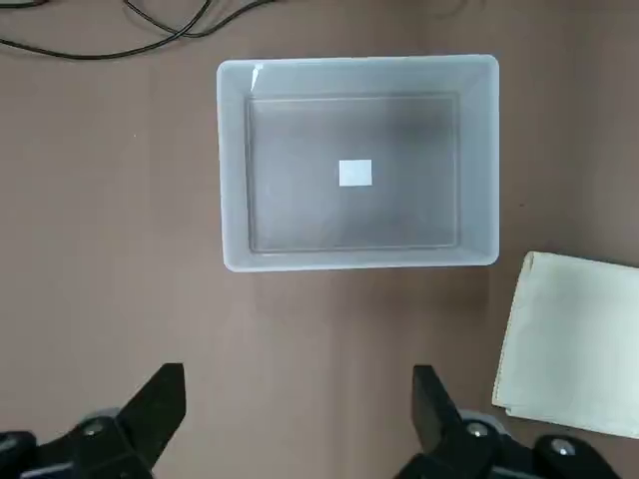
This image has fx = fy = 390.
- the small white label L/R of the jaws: right
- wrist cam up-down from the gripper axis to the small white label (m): up by 0.10
